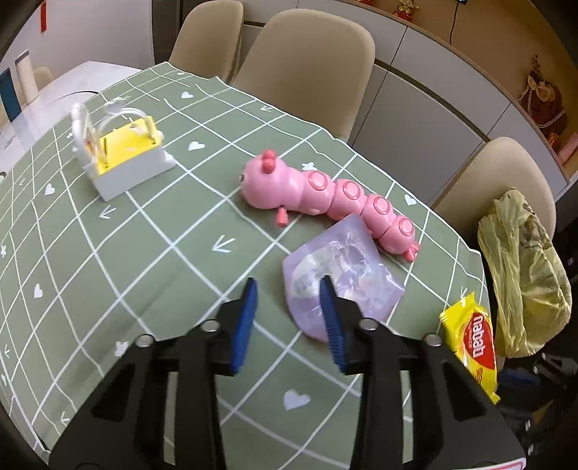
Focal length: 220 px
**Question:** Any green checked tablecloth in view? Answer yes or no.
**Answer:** Yes

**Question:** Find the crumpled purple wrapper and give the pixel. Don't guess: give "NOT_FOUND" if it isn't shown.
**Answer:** (x=347, y=275)

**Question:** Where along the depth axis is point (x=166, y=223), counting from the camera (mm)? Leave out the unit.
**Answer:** 138

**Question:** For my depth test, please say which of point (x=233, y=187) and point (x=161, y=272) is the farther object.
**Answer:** point (x=233, y=187)

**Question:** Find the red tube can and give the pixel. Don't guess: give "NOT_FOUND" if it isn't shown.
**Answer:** NOT_FOUND

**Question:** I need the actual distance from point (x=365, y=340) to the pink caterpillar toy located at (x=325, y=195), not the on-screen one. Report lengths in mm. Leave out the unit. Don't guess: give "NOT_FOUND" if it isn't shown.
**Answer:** 96

